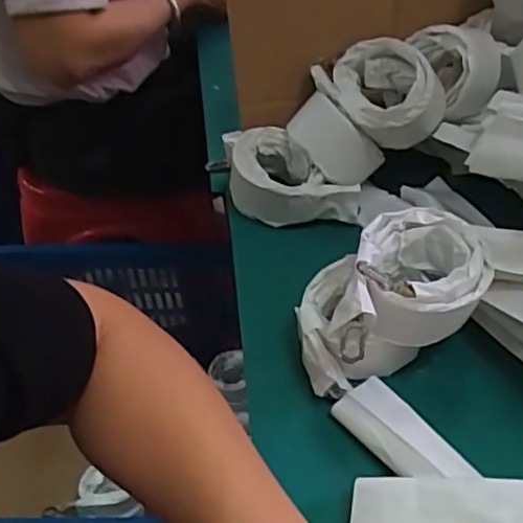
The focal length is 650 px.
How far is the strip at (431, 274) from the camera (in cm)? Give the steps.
Edges: (424, 207), (424, 346)
Physical size ≈ 10.1 cm
Size in pixels = 346 − 207 = 139 px
Depth = focal length × physical size / size in pixels = 650 × 10.1 / 139 = 47.2 cm
